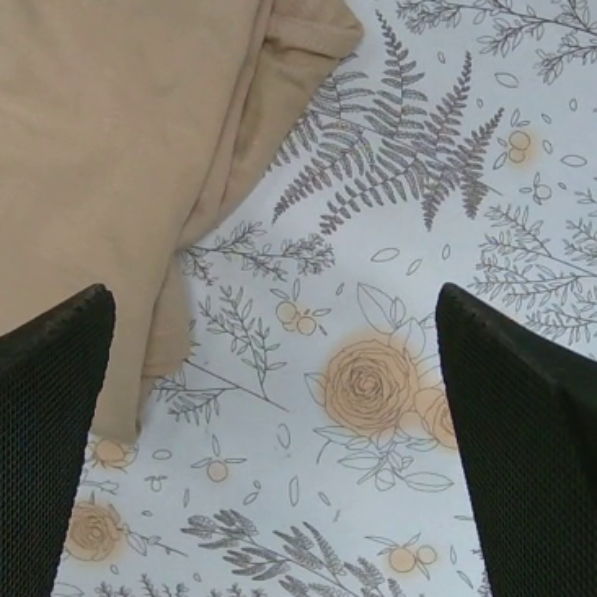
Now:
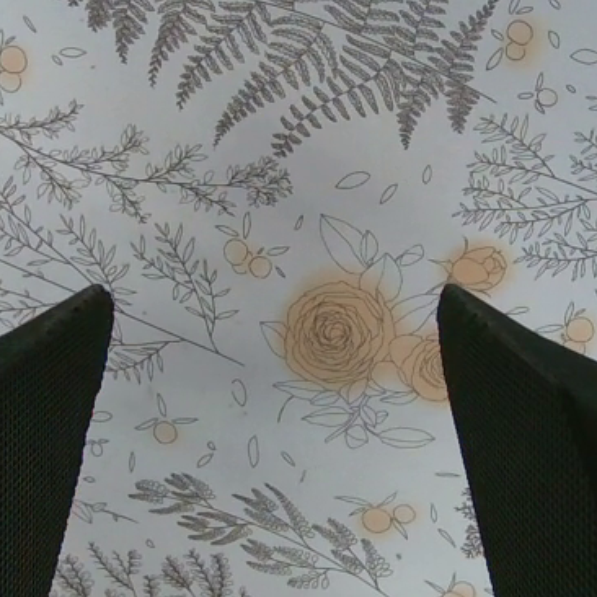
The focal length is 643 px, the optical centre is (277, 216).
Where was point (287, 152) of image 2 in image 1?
[332, 230]
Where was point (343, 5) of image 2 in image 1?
[379, 116]
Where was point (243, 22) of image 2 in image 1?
[300, 126]
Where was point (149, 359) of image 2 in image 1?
[207, 404]
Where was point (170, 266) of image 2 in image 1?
[230, 323]
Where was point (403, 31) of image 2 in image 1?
[427, 137]
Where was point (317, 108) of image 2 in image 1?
[357, 195]
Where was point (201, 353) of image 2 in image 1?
[252, 399]
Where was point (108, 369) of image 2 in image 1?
[171, 411]
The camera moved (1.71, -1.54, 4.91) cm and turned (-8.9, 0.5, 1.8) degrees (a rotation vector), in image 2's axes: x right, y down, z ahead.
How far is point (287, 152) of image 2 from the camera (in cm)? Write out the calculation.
Match in image 1: (332, 230)
Lens distortion: small
Without the rotation = (332, 230) rotated by (8.9, -0.5, -1.8) degrees = (326, 128)
Shift in x = 326 - 287 = 39 px
Pixels from centre = 326 - 277 = 49 px
Depth = (focal length * move right - pixels from centre * move ahead) / shift = (643 * 1.71 - 49 * 4.91) / 39 = (1099.53 - 240.59) / 39 = 858.94 / 39 = 22.0 cm
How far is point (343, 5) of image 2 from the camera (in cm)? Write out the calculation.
Match in image 1: (379, 116)
Lens distortion: small
Without the rotation = (379, 116) rotated by (8.9, -0.5, -1.8) degrees = (372, 7)
Shift in x = 372 - 343 = 29 px
Pixels from centre = 372 - 277 = 95 px
Depth = (focal length * move right - pixels from centre * move ahead) / shift = (643 * 1.71 - 95 * 4.91) / 29 = (1099.53 - 466.45) / 29 = 633.08 / 29 = 21.8 cm
